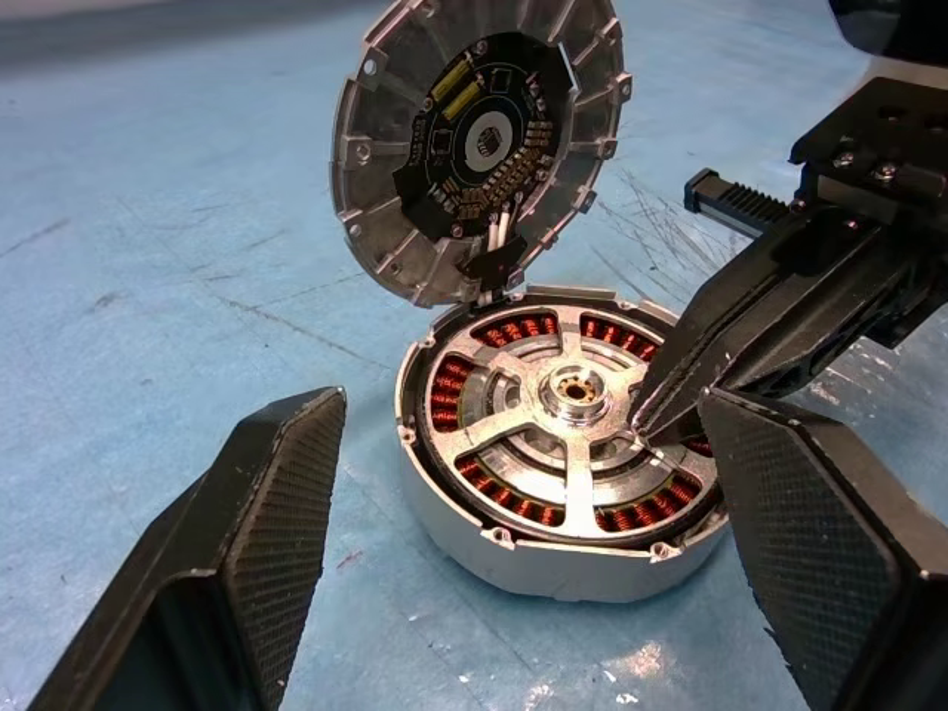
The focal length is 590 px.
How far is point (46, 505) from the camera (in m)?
0.152
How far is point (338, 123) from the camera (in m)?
0.114
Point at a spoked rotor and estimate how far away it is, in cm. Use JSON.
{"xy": [572, 456], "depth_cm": 13.6}
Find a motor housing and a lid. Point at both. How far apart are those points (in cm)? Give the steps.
Motor housing: pixel (496, 550), depth: about 12.3 cm
Lid: pixel (476, 141), depth: about 14.2 cm
Gap in the image plane: about 9.3 cm
Depth gap = 14.2 - 12.3 = 1.9 cm
Distance = sqrt(gap in the image plane^2 + depth gap^2) = sqrt(9.3^2 + 1.9^2) = 9.5 cm
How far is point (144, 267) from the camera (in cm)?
22.5
